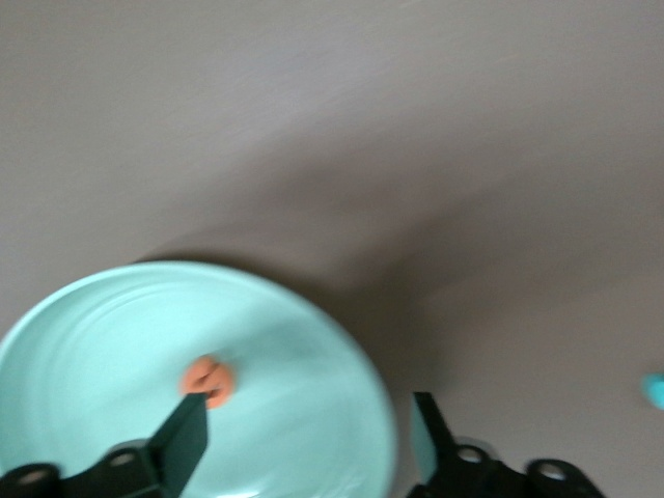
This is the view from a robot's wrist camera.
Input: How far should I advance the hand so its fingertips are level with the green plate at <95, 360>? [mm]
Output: Something like 33 mm.
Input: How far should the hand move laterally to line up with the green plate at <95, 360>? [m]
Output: 0.107 m to the left, roughly.
